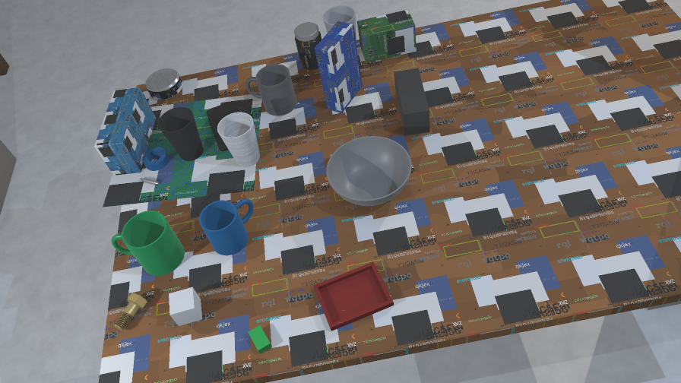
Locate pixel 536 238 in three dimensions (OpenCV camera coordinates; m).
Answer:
(0.349, 0.083, 1.030)

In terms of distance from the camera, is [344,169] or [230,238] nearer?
[230,238]

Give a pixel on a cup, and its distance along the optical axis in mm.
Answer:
(184, 137), 1208 mm

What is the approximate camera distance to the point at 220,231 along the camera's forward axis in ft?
3.410

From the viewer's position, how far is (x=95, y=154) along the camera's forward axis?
2.402 m

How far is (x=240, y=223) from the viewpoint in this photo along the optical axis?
1.076 m

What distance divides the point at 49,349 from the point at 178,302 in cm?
111.9

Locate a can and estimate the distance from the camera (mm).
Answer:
(164,83), 1401 mm

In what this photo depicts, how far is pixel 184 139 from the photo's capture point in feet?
3.978

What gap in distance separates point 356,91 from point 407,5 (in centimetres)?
159.1

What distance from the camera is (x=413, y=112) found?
1180mm

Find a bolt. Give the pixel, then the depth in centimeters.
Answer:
(130, 310), 102.5 centimeters

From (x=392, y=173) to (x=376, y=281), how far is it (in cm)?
24.2

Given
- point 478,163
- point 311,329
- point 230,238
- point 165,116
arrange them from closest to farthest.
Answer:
1. point 311,329
2. point 230,238
3. point 478,163
4. point 165,116

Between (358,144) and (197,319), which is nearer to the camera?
(197,319)

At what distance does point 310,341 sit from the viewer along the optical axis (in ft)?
3.169

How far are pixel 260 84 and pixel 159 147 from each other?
0.264 metres

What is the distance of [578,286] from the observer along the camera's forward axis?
3.155 ft

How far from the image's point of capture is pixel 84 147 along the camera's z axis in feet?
8.008

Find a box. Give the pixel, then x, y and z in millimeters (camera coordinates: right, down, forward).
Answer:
[339, 66], at (-2, -263, 1220)

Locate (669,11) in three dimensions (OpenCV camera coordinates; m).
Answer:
(0.774, -0.423, 1.362)
